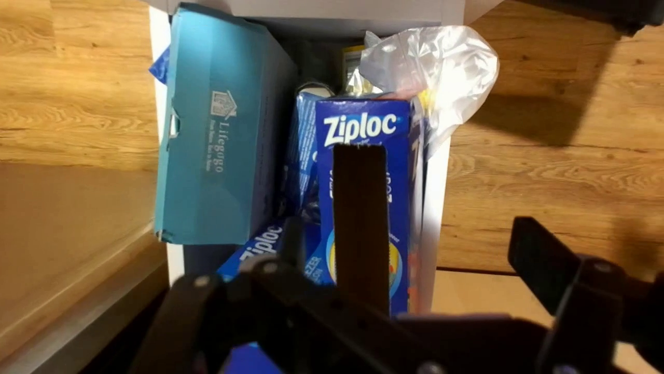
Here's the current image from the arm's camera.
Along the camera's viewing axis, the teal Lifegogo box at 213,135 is 12.2in out.
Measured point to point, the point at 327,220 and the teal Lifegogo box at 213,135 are 4.9in apart.
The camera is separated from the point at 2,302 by 15.2in.
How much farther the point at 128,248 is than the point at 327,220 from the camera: 11.0in.
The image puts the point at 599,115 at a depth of 35.5in.
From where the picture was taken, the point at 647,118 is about 35.3in away.
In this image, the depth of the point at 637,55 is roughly 33.9in.
